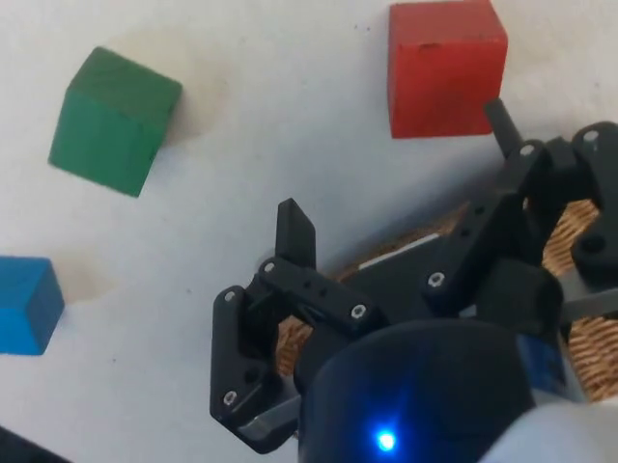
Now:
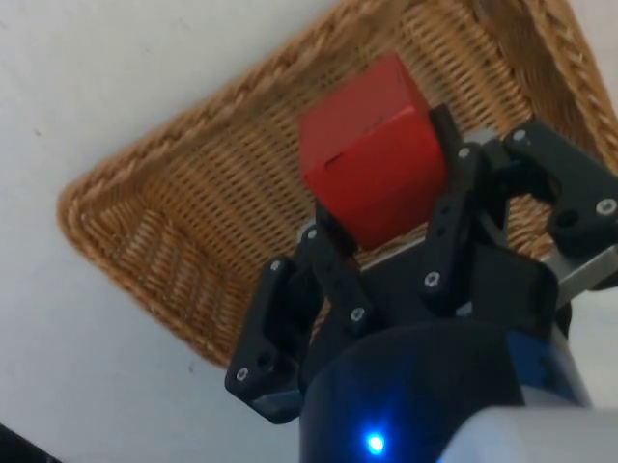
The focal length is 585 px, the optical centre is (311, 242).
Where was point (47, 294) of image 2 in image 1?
[191, 404]
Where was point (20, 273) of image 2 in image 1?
[169, 390]
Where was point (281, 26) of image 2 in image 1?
[402, 203]
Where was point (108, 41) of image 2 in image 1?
[253, 225]
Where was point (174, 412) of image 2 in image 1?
out of view
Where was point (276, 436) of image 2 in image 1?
out of view
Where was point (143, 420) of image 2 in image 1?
out of view
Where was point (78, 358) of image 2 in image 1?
[215, 449]
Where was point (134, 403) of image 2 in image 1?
out of view
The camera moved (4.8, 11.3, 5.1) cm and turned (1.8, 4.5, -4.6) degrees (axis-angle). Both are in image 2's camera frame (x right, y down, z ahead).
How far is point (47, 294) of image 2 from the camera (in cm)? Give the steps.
In image 1: (191, 404)
Lens distortion: small
Without the rotation = (191, 404) rotated by (-1.8, -4.5, 4.6) degrees = (127, 415)
Shift in y = 415 - 294 = 121 px
Pixels from centre = 415 - 242 = 173 px
Depth = (focal length * move down - pixels from centre * move ahead) / shift = (585 * 11.3 - 173 * 5.1) / 121 = (6610.5 - 882.3) / 121 = 5728.2 / 121 = 47.3 cm
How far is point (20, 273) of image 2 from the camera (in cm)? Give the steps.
In image 1: (169, 390)
Lens distortion: small
Without the rotation = (169, 390) rotated by (-1.8, -4.5, 4.6) degrees = (105, 399)
Shift in y = 399 - 273 = 126 px
Pixels from centre = 399 - 242 = 157 px
Depth = (focal length * move down - pixels from centre * move ahead) / shift = (585 * 11.3 - 157 * 5.1) / 126 = (6610.5 - 800.7) / 126 = 5809.8 / 126 = 46.1 cm
